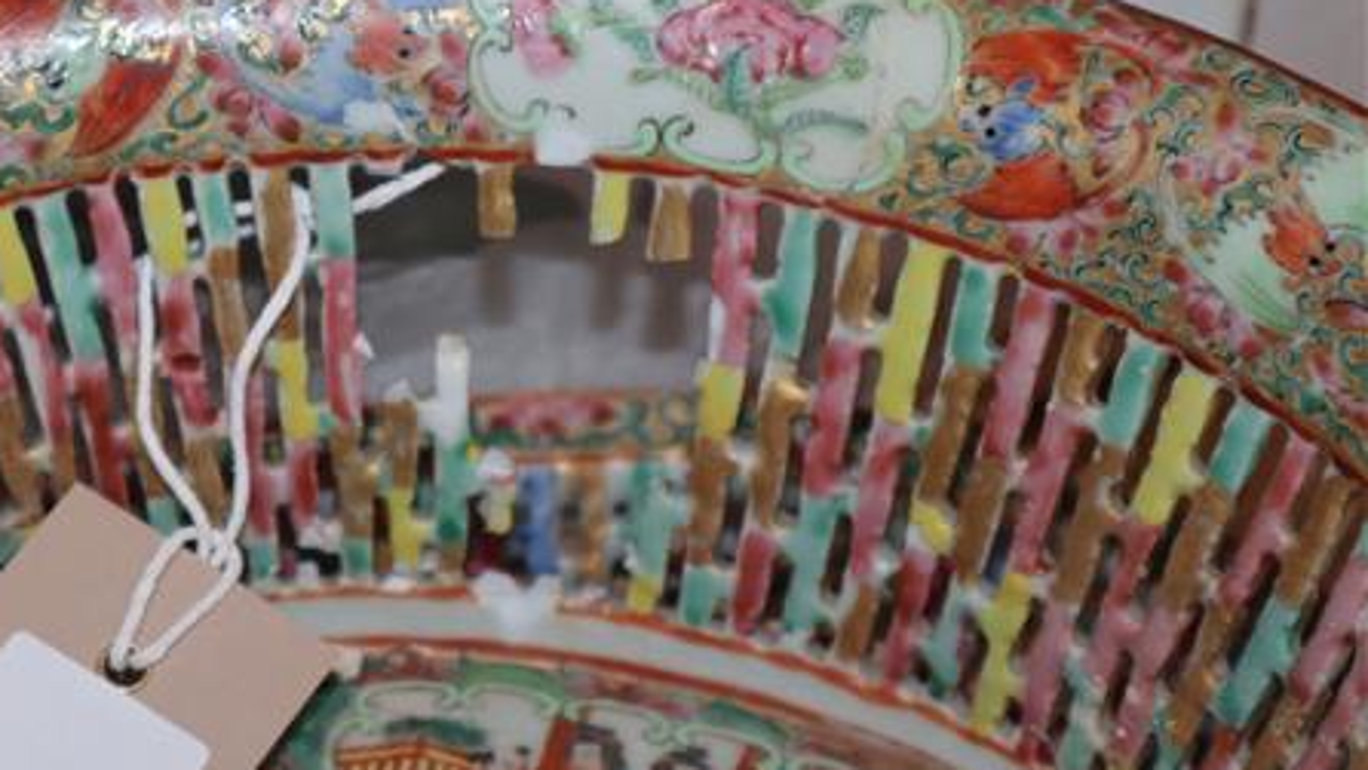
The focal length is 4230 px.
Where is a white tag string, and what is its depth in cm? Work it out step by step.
Pixel: (237, 431)
Edge pixels: (121, 670), (305, 191)
Size in pixels = √((305 - 121)² + (670 - 191)²) = 513 px
True size ≈ 6.2 cm
Depth = focal length · true size / size in pixels = 4230 · 6.2 / 513 = 51.1 cm
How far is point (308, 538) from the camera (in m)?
0.54
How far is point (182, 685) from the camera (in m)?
0.51
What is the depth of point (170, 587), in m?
0.51
